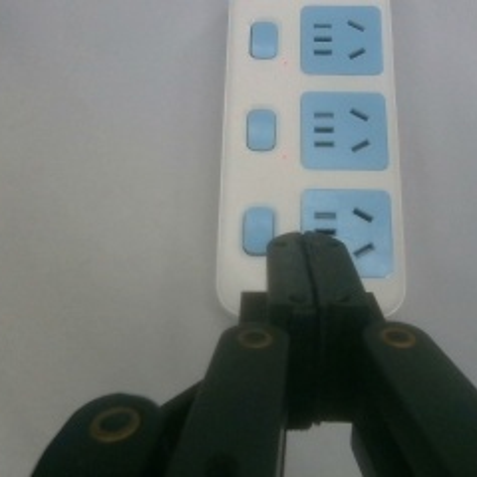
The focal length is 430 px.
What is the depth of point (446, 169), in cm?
20.0
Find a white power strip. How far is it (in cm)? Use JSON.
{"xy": [309, 167], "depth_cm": 17.0}
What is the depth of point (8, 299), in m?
0.19
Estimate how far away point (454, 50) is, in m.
0.21
